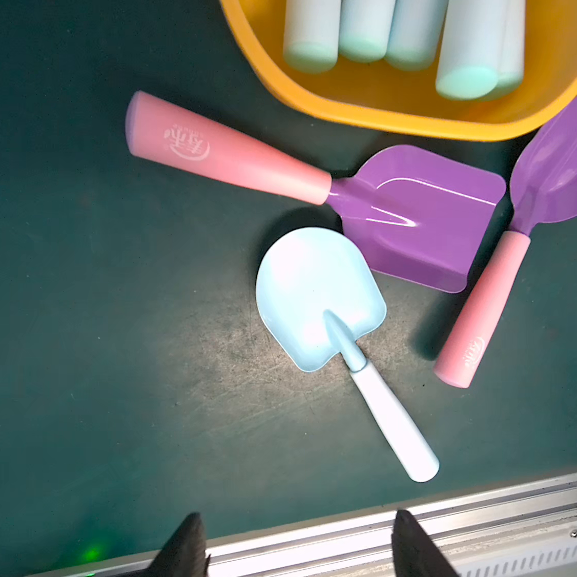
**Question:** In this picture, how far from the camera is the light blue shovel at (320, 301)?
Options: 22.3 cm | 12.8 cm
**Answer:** 22.3 cm

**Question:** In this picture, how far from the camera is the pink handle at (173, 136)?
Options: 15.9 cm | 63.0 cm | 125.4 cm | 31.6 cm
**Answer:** 15.9 cm

